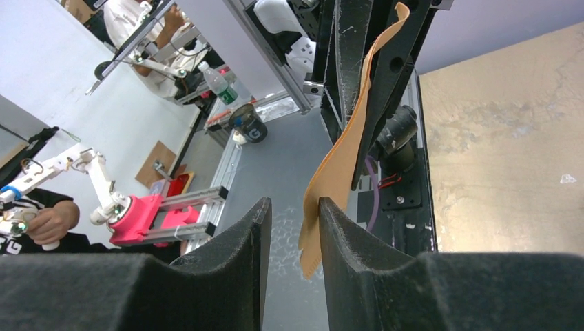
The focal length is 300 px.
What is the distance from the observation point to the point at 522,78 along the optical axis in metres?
0.55

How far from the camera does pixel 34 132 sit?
213.3 centimetres

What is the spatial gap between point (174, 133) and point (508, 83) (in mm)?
2932

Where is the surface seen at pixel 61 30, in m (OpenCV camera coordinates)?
(-1.801, -1.065, 2.255)

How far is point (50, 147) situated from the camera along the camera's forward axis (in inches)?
82.73

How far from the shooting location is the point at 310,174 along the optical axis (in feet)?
2.27

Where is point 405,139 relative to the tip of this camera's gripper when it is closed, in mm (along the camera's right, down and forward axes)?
(172, -64, 322)

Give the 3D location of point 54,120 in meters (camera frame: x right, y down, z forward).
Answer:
(-1.741, -0.359, 2.118)

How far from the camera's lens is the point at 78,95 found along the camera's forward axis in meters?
2.27

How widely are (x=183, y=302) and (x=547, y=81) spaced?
2.236 ft

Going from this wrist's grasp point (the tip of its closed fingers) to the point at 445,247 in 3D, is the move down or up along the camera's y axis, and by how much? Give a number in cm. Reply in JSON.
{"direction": "down", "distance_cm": 10.1}

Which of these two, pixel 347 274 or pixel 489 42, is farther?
pixel 489 42

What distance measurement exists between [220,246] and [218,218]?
0.72 metres

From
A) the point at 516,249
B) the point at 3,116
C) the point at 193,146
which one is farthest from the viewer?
the point at 193,146

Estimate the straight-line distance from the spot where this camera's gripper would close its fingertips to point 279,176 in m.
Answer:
0.60

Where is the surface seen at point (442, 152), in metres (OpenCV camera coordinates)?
(0.267, -0.033, 0.549)

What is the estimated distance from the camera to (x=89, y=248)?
37.49 inches

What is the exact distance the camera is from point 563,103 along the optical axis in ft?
1.58

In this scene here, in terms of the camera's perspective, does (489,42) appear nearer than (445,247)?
No

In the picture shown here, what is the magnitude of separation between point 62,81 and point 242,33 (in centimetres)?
210.7

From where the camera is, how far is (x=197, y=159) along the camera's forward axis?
2803 millimetres

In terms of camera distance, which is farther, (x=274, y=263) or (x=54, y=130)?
(x=54, y=130)

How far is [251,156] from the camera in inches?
34.02

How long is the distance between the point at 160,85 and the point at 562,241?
177.2 centimetres

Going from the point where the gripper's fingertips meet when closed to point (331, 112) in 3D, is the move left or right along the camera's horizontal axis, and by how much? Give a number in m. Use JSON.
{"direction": "right", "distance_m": 0.027}

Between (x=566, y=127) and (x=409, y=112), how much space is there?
24.5cm

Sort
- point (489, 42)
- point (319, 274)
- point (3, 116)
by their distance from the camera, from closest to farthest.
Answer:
1. point (319, 274)
2. point (489, 42)
3. point (3, 116)
